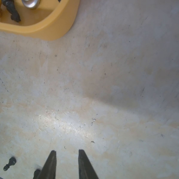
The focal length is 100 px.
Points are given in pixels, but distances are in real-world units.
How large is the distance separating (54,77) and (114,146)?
0.14 m

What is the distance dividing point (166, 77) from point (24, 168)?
295 mm

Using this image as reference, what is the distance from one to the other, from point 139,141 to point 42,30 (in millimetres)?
191

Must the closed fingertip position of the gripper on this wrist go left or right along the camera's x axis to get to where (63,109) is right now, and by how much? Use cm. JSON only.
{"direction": "left", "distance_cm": 2.5}

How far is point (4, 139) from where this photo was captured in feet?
0.59

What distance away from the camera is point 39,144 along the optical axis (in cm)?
17.7

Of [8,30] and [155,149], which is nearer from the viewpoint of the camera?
[8,30]

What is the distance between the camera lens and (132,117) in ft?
0.54

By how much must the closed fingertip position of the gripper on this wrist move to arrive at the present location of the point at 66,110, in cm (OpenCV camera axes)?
(-2.0, -2.1, 7.5)

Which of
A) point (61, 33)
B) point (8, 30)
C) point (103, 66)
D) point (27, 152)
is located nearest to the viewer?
point (8, 30)

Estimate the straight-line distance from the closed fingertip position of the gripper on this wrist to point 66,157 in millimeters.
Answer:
110

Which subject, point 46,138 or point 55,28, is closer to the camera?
point 55,28

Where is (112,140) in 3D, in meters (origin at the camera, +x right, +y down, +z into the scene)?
(0.034, 0.077, 0.171)

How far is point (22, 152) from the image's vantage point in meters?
0.18

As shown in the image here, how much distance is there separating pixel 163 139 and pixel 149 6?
0.550 ft

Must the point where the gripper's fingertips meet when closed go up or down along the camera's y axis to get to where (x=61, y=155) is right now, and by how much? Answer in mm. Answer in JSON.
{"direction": "down", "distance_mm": 62}

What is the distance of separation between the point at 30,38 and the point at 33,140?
0.18 metres

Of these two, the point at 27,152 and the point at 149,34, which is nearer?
the point at 149,34

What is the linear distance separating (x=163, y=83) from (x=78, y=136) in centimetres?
14.2

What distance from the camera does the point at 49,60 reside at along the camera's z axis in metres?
0.16

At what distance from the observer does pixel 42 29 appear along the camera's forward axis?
9.0cm

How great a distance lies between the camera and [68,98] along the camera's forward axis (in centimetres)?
16.4

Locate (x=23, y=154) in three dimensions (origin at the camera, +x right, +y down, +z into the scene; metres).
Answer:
(-0.139, 0.128, 0.181)

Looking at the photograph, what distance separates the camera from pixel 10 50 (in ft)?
0.51

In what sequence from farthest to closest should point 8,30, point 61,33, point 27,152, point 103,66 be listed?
point 27,152 > point 103,66 > point 61,33 > point 8,30

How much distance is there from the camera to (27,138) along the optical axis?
17.6cm

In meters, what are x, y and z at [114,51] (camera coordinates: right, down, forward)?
(0.032, -0.049, 0.153)
